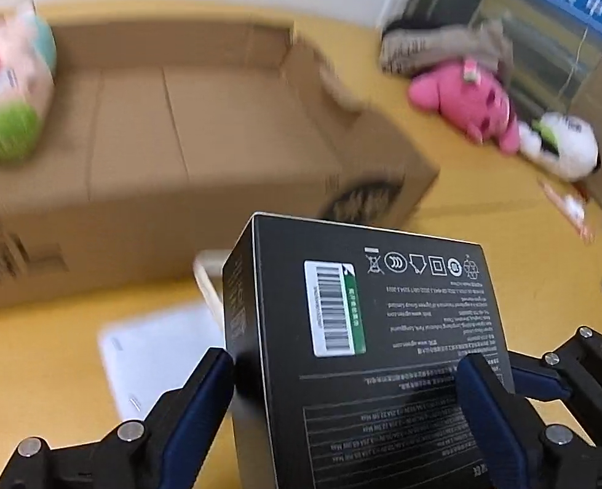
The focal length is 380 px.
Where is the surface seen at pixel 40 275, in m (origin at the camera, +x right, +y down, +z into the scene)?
(-0.160, 0.017, 0.190)

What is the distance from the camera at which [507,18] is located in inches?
30.49

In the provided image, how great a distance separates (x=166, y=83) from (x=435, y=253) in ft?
1.35

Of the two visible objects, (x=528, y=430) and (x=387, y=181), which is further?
(x=387, y=181)

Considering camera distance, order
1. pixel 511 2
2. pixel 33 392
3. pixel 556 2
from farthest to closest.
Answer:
pixel 511 2, pixel 556 2, pixel 33 392

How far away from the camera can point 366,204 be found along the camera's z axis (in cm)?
27.5

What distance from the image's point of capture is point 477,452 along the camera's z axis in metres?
0.10

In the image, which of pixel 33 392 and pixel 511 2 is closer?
pixel 33 392

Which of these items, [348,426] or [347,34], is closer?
[348,426]

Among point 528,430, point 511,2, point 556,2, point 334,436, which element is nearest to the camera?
point 528,430

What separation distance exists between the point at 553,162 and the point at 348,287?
69.1 centimetres

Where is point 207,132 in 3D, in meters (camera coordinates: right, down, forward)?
(-0.098, -0.114, 0.369)

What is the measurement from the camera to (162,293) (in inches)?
9.57

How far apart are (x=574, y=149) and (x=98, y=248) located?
75.6 centimetres

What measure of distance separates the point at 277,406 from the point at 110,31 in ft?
1.57

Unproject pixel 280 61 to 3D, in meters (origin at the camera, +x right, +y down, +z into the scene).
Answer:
(-0.036, -0.264, 0.501)

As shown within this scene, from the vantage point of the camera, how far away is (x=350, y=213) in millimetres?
275

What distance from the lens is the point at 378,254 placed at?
120 millimetres

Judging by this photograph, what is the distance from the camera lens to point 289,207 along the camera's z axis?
0.24 metres

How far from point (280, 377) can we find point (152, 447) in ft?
0.12

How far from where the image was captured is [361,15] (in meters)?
0.98

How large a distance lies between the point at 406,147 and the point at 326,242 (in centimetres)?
23.2

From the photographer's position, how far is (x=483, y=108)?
543mm
